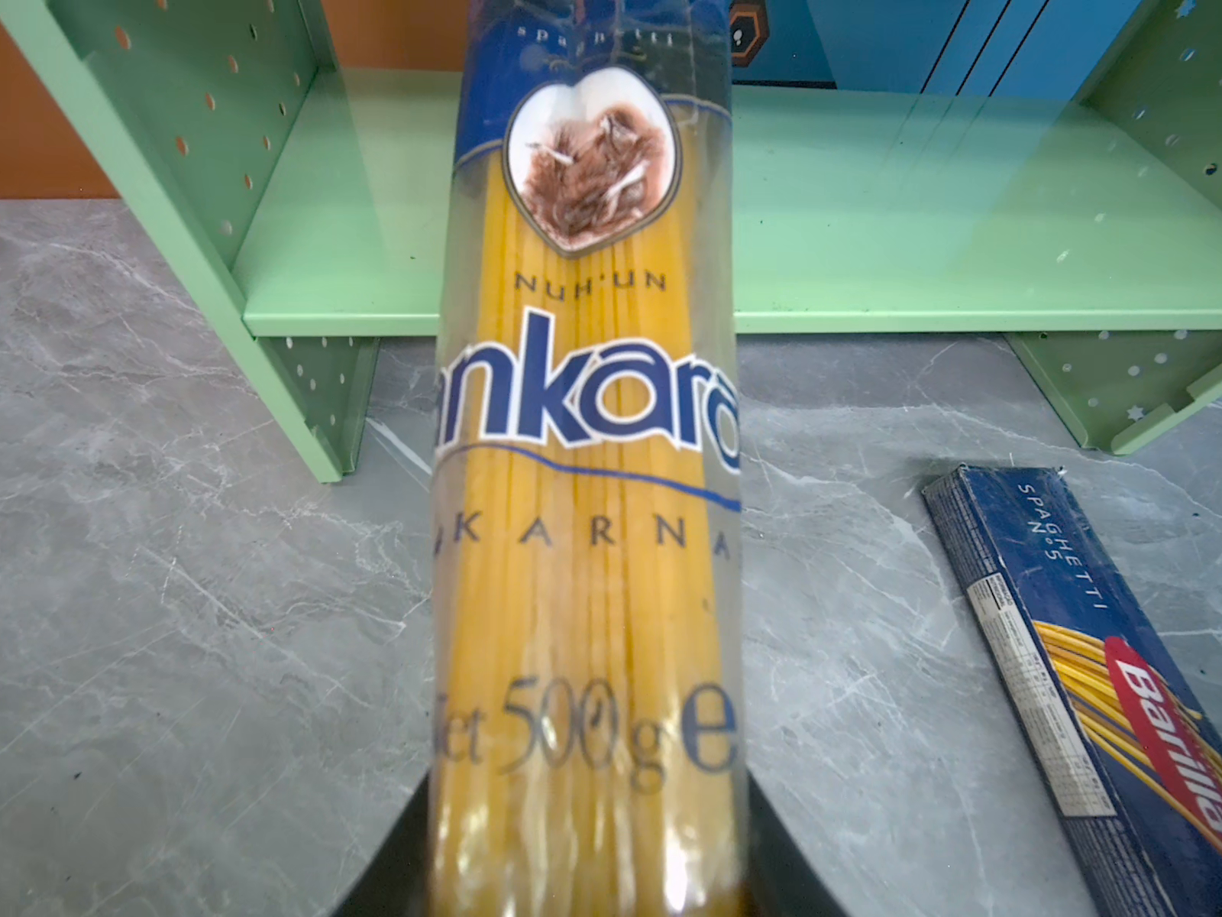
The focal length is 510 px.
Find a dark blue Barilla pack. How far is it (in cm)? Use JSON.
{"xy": [1178, 851], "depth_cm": 19.9}
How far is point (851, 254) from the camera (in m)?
0.238
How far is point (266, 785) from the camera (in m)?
0.222
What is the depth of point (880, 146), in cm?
29.5
